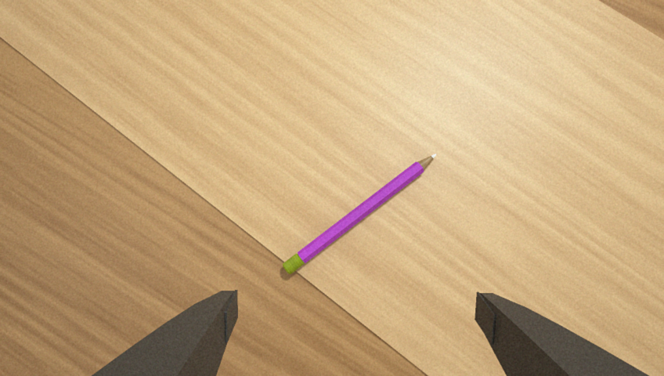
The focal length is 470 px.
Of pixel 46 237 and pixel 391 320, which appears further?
pixel 46 237

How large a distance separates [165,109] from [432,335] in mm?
244

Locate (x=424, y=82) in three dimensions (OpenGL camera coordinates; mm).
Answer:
(66, 76, -341)

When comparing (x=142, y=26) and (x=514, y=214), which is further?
(x=142, y=26)

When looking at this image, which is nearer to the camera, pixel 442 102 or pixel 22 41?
pixel 442 102

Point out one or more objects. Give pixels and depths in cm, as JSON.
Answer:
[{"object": "pencil", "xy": [356, 215], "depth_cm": 31.7}]

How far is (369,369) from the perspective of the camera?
308 mm

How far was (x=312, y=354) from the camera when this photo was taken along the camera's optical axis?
0.312 meters

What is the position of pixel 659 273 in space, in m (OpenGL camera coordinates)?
(0.213, -0.056, -0.309)

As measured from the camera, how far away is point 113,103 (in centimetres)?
34.9

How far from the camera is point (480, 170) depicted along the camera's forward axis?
1.072ft

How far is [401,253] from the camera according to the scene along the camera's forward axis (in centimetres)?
31.9

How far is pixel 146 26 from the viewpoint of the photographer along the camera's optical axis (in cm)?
35.9

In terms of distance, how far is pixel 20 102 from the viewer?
354mm

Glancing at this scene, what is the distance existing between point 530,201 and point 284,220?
0.168m

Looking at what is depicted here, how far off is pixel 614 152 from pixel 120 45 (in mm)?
363

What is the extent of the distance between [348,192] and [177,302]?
139 mm

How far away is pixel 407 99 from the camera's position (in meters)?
0.339
